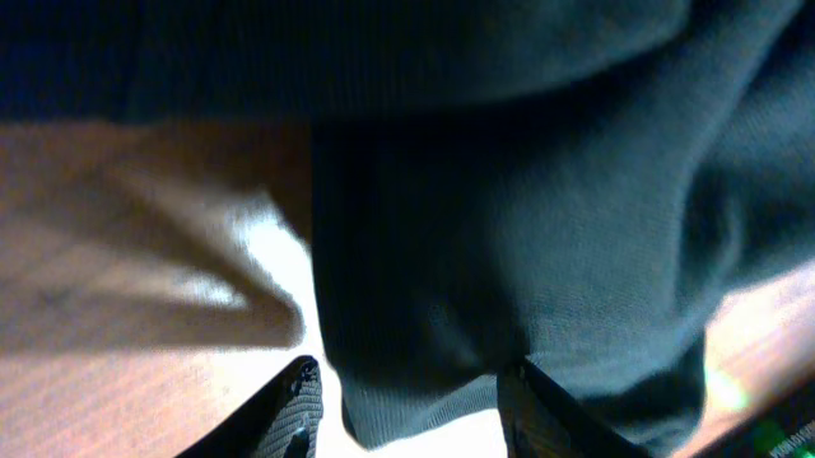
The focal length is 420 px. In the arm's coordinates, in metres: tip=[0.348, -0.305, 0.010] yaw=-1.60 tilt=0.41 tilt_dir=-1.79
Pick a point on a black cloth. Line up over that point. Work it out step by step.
Black cloth: pixel (564, 140)
Going straight down, the gripper lands at: (400, 364)
Offset right in the image: about 0.038 m
Offset up in the image: about 0.049 m
Image right, in the arm's axes = (cos(yaw), sin(yaw)) = (cos(-1.60), sin(-1.60)) = (-0.029, -1.000)
Image up, in the arm's axes = (-sin(yaw), cos(yaw)) = (1.000, -0.029)
Move = offset right * image right + offset up * image up = 0.038 * (-0.029, -1.000) + 0.049 * (1.000, -0.029) = (0.048, -0.039) m
Goal = tip + move = (0.348, -0.305) + (0.048, -0.039) = (0.396, -0.344) m
Length of the move = sqrt(0.048^2 + (-0.039)^2) = 0.062 m
Lined up before the move (within 0.02 m)? 0.062 >= 0.02, so no
